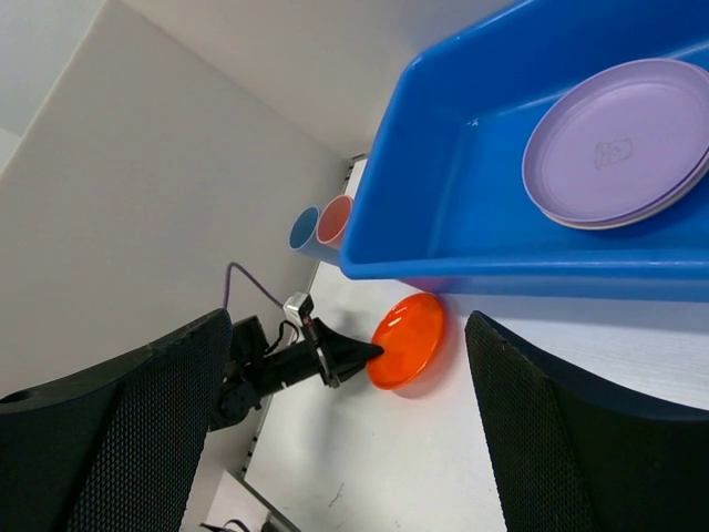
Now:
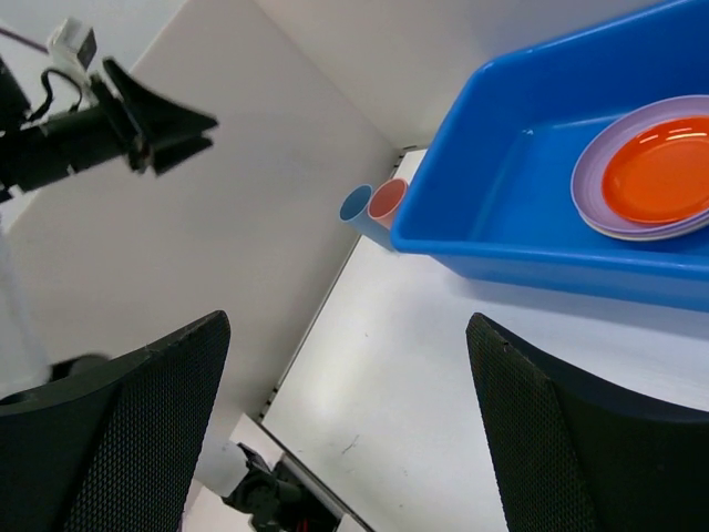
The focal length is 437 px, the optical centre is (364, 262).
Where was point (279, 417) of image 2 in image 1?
[261, 470]
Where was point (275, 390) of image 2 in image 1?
[254, 439]
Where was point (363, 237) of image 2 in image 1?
[322, 263]
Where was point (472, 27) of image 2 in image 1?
[392, 22]
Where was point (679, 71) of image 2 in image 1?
[616, 37]
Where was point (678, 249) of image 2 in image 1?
[648, 233]
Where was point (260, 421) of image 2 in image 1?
[243, 477]
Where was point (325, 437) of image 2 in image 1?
[309, 489]
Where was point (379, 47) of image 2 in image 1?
[301, 58]
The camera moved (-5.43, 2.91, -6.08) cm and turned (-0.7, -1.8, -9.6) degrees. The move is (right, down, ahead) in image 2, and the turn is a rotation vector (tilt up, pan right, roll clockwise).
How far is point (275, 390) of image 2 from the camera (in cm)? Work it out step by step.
Match in image 1: (254, 439)
Lens distortion: small
Corrected for the turn = (254, 439) rotated by (0.7, 1.8, 9.6) degrees = (242, 412)
Parallax in x = 242 - 275 = -33 px
Pixels from centre = 242 - 364 = -122 px
Depth = (focal length * move right - pixels from centre * move ahead) / parallax = (437 * (-5.43) - (-122) * (-6.08)) / (-33) = (-2372.91 - 741.76) / (-33) = -3114.67 / (-33) = 94.4 cm
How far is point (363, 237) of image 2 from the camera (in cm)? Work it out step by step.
Match in image 1: (322, 263)
Lens distortion: small
Corrected for the turn = (322, 263) rotated by (0.7, 1.8, 9.6) degrees = (337, 252)
Parallax in x = 337 - 363 = -26 px
Pixels from centre = 337 - 364 = -27 px
Depth = (focal length * move right - pixels from centre * move ahead) / parallax = (437 * (-5.43) - (-27) * (-6.08)) / (-26) = (-2372.91 - 164.16) / (-26) = -2537.07 / (-26) = 97.6 cm
